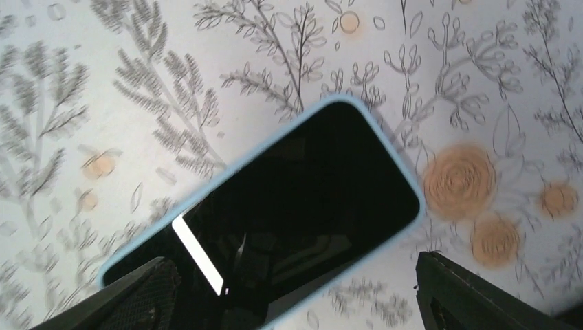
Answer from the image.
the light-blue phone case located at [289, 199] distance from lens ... 0.14 m
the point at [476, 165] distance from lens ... 0.15 m
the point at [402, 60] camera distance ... 0.14 m
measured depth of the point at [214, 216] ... 0.14 m
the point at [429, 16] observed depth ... 0.14 m
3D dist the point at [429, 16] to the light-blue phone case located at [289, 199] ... 0.11 m
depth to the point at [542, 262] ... 0.16 m
